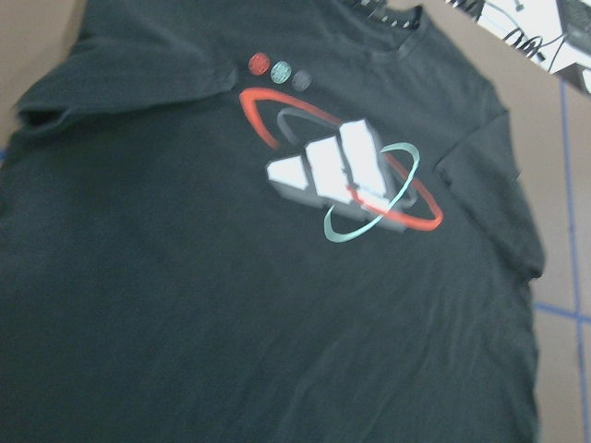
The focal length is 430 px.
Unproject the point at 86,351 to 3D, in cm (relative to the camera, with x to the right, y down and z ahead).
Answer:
(-14.4, 8.8, 29.5)

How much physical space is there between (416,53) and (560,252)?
1.122 ft

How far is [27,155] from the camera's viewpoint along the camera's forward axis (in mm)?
302

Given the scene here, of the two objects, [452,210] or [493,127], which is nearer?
[452,210]

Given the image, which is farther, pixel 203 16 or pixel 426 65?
pixel 426 65

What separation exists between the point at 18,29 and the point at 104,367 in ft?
0.841

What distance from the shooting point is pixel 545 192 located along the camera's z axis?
61.3cm

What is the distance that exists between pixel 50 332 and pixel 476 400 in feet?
1.339

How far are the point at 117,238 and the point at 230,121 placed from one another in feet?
0.467

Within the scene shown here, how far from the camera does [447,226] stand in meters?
0.495

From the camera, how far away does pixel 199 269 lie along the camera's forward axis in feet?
1.129

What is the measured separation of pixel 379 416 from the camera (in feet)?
1.286

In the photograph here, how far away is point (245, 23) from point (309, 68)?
0.076 m

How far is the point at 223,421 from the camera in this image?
322mm

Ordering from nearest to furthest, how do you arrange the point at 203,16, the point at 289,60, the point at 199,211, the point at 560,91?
1. the point at 199,211
2. the point at 203,16
3. the point at 289,60
4. the point at 560,91

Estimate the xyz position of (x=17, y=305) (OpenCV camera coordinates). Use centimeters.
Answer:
(-18.3, 5.4, 28.1)

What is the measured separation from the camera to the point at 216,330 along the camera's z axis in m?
0.335

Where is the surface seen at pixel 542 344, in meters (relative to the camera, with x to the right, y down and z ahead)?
(0.311, 0.153, 0.541)

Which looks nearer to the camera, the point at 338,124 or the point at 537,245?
the point at 338,124

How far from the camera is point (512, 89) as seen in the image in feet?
2.062

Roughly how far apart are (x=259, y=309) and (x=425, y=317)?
189 millimetres

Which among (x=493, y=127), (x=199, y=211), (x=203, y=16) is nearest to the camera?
(x=199, y=211)

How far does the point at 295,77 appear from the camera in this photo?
16.83 inches
